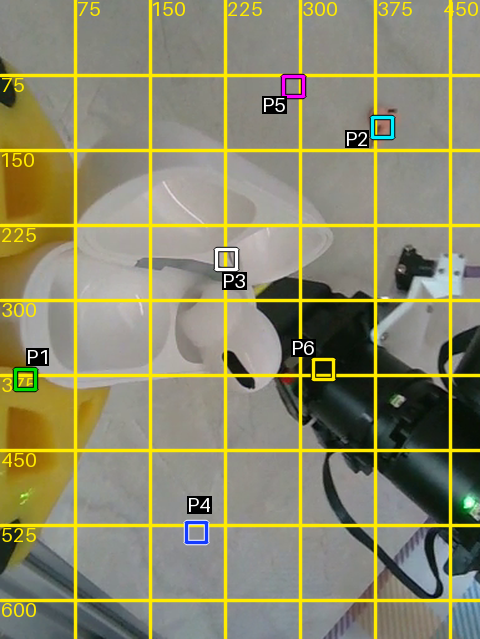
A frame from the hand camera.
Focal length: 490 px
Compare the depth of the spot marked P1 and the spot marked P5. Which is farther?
The spot marked P5.

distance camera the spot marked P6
I'd estimate 10.5 inches.

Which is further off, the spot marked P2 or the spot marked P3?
The spot marked P2, it's more distant.

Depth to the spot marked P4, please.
Approximately 16.4 inches.

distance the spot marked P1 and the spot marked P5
Around 12.0 inches.

